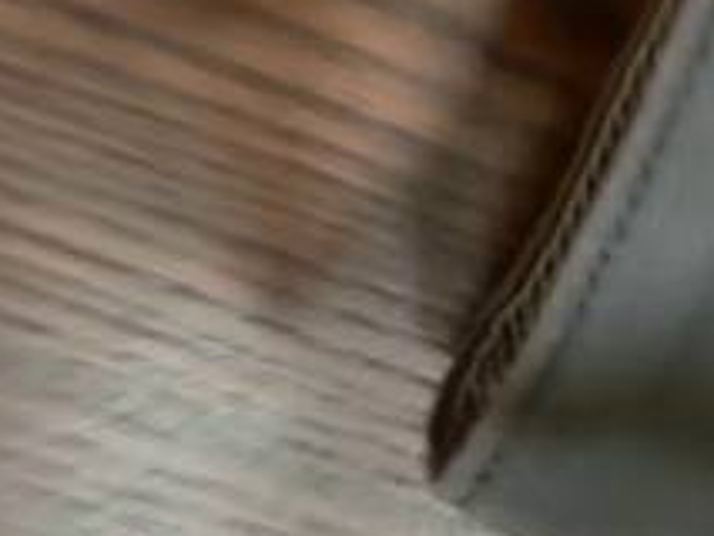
What's the camera depth reading for the spot at column 430, row 517?
~13.0 centimeters.

Guess how far the spot at column 568, row 239 is from the lens.
~11.1 centimeters.

How far apart, point to point, are the spot at column 511, row 443 and the spot at column 430, row 517?
~1.7 centimeters.

Please report the distance between the lens and the spot at column 283, row 239.
~11.7 centimeters.

Along the viewing direction, how far away is the spot at column 243, row 98?
~11.1 centimeters.

What's the z-distance of the spot at column 129, row 195 from the camera?
~11.6 centimeters.

